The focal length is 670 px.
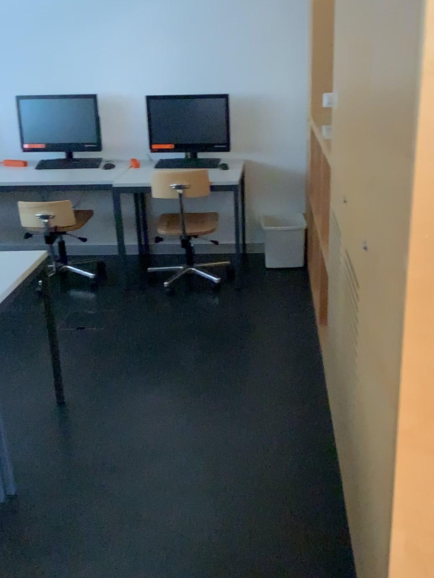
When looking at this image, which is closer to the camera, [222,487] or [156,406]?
[222,487]

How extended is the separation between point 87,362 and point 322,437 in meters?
1.35

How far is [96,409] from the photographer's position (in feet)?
9.91

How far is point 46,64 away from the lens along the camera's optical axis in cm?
477

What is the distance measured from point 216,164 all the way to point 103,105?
3.26ft

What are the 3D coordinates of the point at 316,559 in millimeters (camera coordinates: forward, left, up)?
(2101, -314, -852)

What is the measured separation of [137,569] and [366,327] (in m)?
1.04

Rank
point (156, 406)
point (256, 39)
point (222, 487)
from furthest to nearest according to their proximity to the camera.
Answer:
1. point (256, 39)
2. point (156, 406)
3. point (222, 487)

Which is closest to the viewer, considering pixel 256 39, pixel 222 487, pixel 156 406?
pixel 222 487

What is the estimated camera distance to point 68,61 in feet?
15.6

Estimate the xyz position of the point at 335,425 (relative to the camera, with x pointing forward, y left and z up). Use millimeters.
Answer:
(2380, -424, -487)

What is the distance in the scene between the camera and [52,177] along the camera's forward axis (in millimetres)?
4385

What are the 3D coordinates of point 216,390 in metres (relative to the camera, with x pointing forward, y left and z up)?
(3.14, 0.00, -0.48)

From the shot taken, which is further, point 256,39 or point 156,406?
point 256,39

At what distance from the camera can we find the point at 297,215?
15.9 feet

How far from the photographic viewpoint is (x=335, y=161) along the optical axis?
7.39ft

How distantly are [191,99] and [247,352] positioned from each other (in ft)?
6.66

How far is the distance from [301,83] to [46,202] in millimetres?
1977

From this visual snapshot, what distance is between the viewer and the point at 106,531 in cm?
226

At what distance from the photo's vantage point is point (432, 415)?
132 cm

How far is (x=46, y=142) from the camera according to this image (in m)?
4.70

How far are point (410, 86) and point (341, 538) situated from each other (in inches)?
61.1

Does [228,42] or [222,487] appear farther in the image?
[228,42]
